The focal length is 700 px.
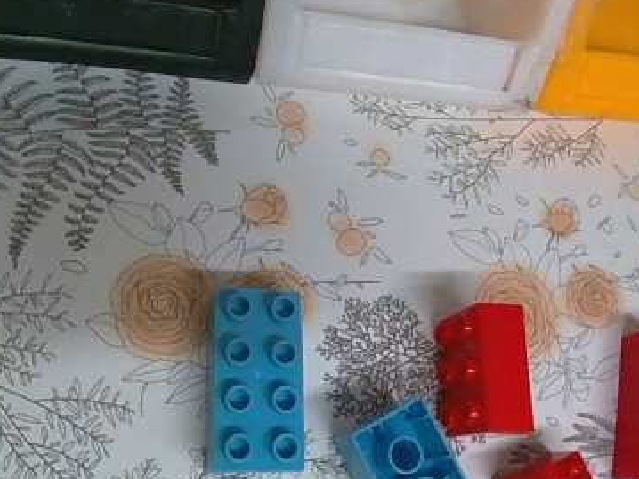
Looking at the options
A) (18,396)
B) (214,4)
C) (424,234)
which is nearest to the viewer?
(18,396)

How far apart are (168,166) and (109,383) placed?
8.8 cm

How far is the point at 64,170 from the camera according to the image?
0.262 m

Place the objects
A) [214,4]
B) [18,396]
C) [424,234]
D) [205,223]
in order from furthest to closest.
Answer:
[424,234]
[205,223]
[214,4]
[18,396]

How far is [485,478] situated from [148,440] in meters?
0.131

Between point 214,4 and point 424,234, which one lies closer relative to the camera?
point 214,4

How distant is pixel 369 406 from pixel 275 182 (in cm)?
9.8

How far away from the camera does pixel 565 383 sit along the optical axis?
29.5cm

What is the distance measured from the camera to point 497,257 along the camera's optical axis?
30.6cm

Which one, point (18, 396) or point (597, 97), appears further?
point (597, 97)

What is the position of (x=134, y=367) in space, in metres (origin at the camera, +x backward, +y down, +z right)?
(-0.245, 0.046, -0.067)

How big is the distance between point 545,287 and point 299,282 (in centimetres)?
11.3

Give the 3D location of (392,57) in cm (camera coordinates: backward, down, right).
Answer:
(-27.7, -7.1, 2.8)

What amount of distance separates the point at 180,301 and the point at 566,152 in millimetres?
199

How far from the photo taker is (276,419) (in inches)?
9.24

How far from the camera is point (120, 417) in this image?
0.782 feet

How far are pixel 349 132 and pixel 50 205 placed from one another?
0.128 metres

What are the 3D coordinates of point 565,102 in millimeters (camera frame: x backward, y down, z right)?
(-304, -59, 106)

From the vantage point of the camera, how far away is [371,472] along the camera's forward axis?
23.4 centimetres

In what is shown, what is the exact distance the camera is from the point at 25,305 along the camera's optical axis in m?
0.242

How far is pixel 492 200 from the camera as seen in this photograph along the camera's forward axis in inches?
12.42

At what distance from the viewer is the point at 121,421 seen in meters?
0.238

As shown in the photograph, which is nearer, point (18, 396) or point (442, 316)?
point (18, 396)
